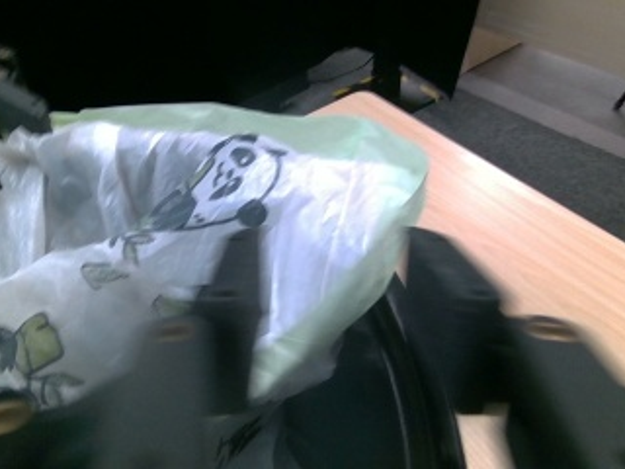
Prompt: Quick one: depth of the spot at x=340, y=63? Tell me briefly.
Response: Roughly 1.92m from the viewpoint.

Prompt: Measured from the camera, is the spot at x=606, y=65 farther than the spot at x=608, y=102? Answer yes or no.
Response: No.

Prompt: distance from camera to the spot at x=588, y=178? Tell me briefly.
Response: Estimated at 1.44m.

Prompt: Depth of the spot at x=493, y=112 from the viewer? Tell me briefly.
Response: It's 1.74m away.

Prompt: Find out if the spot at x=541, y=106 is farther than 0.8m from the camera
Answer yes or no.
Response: Yes.

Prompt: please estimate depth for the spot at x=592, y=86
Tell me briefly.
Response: 1.78m, roughly.

